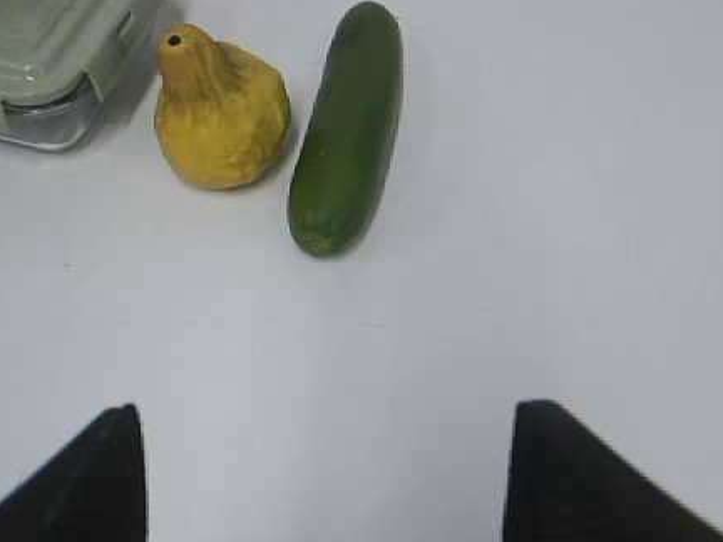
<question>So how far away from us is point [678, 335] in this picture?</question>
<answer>Looks like 387mm.</answer>
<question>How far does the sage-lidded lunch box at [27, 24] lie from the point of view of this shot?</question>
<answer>Roughly 405mm from the viewpoint.</answer>
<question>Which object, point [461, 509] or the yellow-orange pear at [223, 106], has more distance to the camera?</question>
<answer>Probably the yellow-orange pear at [223, 106].</answer>
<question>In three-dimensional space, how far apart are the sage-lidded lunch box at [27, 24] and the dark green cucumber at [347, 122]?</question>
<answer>Just about 165mm.</answer>
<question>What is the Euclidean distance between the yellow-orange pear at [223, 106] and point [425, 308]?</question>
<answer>It's about 135mm.</answer>
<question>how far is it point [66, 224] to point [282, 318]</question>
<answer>About 123mm.</answer>
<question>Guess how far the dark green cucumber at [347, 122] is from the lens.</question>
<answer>The depth is 403mm.</answer>
